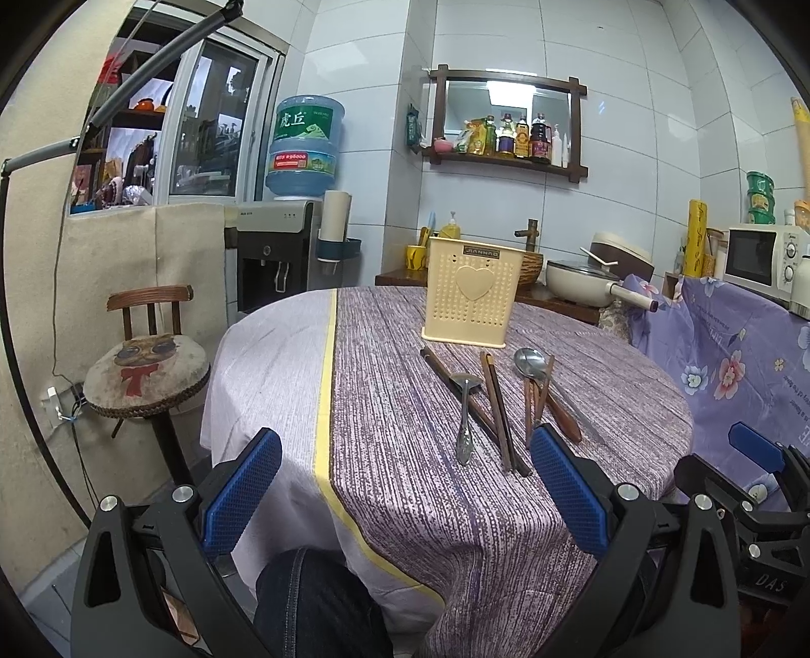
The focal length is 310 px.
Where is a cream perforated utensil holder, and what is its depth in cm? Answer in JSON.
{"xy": [471, 277], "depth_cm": 43.4}
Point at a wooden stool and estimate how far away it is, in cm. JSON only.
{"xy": [150, 373], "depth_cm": 45.0}
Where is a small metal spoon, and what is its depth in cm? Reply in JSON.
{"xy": [465, 380], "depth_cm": 32.7}
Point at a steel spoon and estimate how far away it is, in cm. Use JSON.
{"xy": [530, 362], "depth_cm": 35.9}
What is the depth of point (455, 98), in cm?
118.3
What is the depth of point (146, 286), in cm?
66.9
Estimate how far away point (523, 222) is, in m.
1.286
